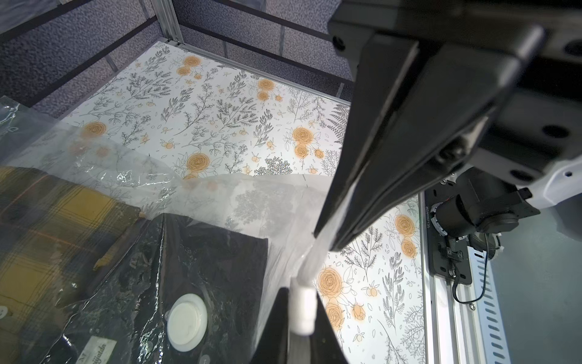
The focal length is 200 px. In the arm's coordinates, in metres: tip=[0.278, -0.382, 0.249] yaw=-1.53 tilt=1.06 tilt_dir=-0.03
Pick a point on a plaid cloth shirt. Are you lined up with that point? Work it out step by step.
Plaid cloth shirt: pixel (63, 223)
Going straight down, the gripper lands at: (294, 296)
Error right in the image ~ -0.265 m
Error up in the image ~ 0.088 m
Image right, in the arm's axes = (cos(yaw), sin(yaw)) = (cos(-1.53), sin(-1.53)) = (0.041, -0.999)
Image up, in the arm's axes = (-sin(yaw), cos(yaw)) = (0.999, 0.041)
Move = error right * image right + error up * image up = -0.265 * (0.041, -0.999) + 0.088 * (0.999, 0.041) = (0.077, 0.268) m
Target = tip + move = (0.278, -0.382) + (0.077, 0.268) = (0.355, -0.114) m
Distance to move = sqrt(0.077**2 + 0.268**2) = 0.279 m
Lined up (within 0.02 m)? 0.279 >= 0.02, so no
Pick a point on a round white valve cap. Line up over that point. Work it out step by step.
Round white valve cap: pixel (188, 315)
Going straight down, the gripper lands at: (294, 296)
Error right in the image ~ -0.100 m
Error up in the image ~ -0.002 m
Image right, in the arm's axes = (cos(yaw), sin(yaw)) = (cos(-1.53), sin(-1.53)) = (0.041, -0.999)
Image up, in the arm's axes = (-sin(yaw), cos(yaw)) = (0.999, 0.041)
Move = error right * image right + error up * image up = -0.100 * (0.041, -0.999) + (-0.002) * (0.999, 0.041) = (-0.006, 0.100) m
Target = tip + move = (0.278, -0.382) + (-0.006, 0.100) = (0.272, -0.282) m
Distance to move = sqrt((-0.006)**2 + 0.100**2) = 0.100 m
Lined up to begin with (within 0.02 m)? 0.100 >= 0.02, so no
